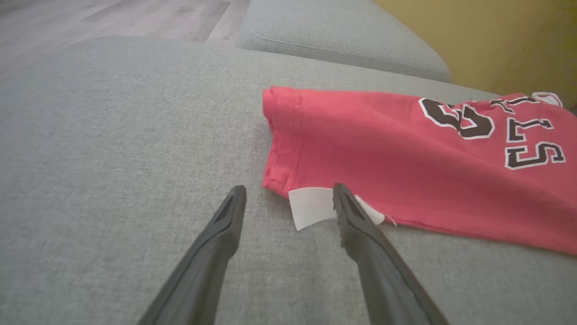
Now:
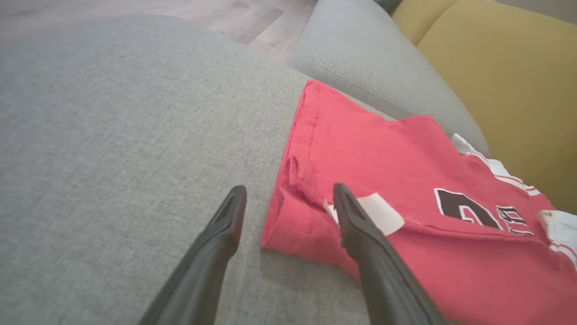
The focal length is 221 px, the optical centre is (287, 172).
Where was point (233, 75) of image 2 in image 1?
[160, 64]
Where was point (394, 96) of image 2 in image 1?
[338, 45]
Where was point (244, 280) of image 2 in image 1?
[177, 195]
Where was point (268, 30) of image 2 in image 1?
[219, 26]
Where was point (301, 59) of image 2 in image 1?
[242, 39]
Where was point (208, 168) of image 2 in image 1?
[141, 133]
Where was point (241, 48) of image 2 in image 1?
[169, 42]
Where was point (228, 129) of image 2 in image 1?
[157, 103]
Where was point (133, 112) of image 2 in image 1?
[76, 112]
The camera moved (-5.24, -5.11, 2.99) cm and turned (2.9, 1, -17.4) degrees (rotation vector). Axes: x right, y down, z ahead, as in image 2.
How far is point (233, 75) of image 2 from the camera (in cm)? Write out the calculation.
In image 1: (160, 64)
Lens distortion: small
With the camera's turn undone = (160, 64) rotated by (-2.9, -1, 17.4) degrees = (194, 44)
Disparity in x = 194 − 233 = -39 px
Pixels from centre = 194 − 287 = -93 px
Depth = (focal length × move right − pixels from centre × move ahead) / disparity = (221 × (-5.24) − (-93) × 2.99) / (-39) = (-1158.04 − (-278.07)) / (-39) = -879.97 / (-39) = 22.6 cm
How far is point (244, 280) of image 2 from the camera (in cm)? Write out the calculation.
In image 1: (177, 195)
Lens distortion: small
With the camera's turn undone = (177, 195) rotated by (-2.9, -1, 17.4) degrees = (168, 171)
Disparity in y = 171 − 280 = -109 px
Pixels from centre = 171 − 172 = -1 px
Depth = (focal length × move down − pixels from centre × move ahead) / disparity = (221 × (-5.11) − (-1) × 2.99) / (-109) = (-1129.31 − (-2.99)) / (-109) = -1126.32 / (-109) = 10.3 cm
